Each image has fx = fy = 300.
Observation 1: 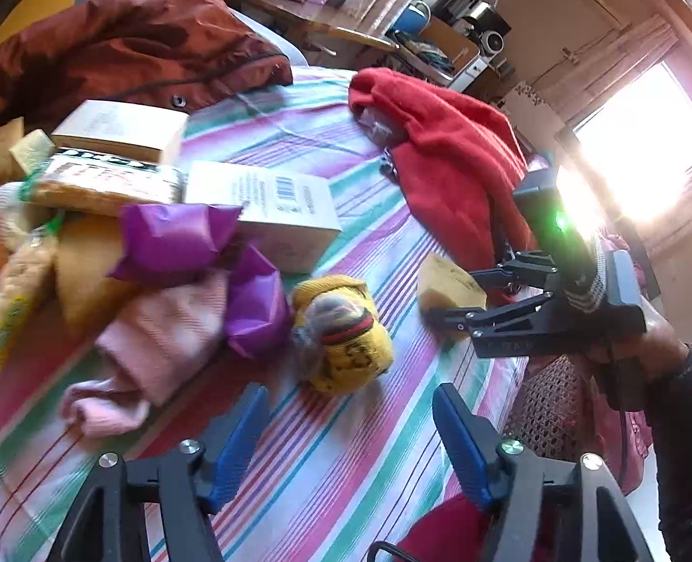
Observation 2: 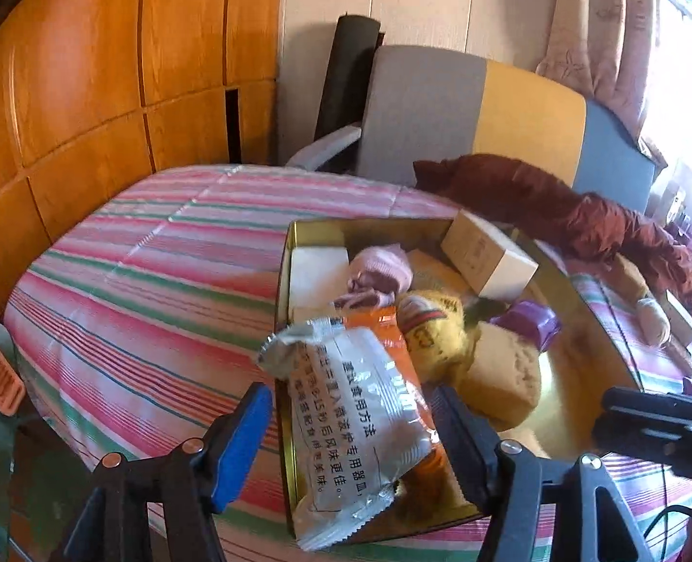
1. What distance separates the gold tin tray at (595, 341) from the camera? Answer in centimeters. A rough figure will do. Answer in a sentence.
In this image, the depth of the gold tin tray at (595, 341) is roughly 20 centimetres.
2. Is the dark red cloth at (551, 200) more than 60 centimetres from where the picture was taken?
Nope.
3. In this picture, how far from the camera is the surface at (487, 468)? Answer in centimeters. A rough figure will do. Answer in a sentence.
In this image, the depth of the surface at (487, 468) is roughly 6 centimetres.
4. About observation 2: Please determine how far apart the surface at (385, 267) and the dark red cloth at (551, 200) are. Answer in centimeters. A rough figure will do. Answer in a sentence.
As the crow flies, the surface at (385, 267) to the dark red cloth at (551, 200) is 32 centimetres.
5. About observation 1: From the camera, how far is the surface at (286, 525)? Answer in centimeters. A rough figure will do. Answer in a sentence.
The distance between the lens and the surface at (286, 525) is 12 centimetres.
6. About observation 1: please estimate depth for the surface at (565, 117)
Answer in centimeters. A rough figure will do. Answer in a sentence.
The distance from the camera to the surface at (565, 117) is 177 centimetres.
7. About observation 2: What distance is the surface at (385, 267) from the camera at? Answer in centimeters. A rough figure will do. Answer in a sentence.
The surface at (385, 267) lies at roughly 25 centimetres from the camera.
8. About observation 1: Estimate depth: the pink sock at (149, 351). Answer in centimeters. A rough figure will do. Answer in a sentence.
The distance from the camera to the pink sock at (149, 351) is 11 centimetres.
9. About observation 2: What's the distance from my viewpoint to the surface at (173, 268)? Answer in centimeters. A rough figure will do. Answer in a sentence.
From where the picture was taken, the surface at (173, 268) is about 31 centimetres away.
